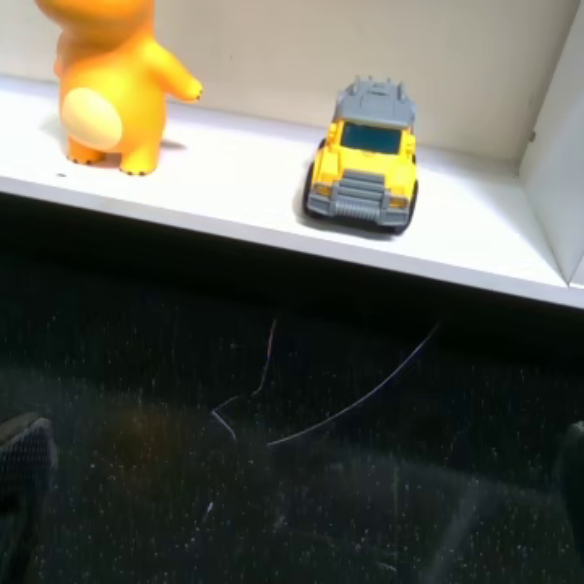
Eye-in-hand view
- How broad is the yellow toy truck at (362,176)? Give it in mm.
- That'd be about 51 mm.
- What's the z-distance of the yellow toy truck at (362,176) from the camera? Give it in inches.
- About 11.1 in.
